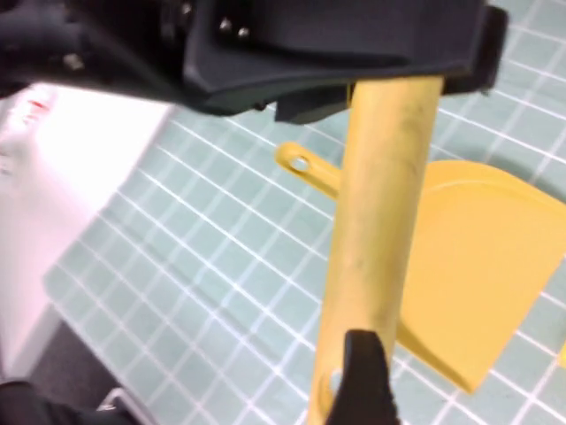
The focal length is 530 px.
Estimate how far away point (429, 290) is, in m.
0.496
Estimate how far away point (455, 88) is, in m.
0.157
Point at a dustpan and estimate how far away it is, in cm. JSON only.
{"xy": [488, 248], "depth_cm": 48.8}
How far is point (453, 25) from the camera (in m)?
0.120
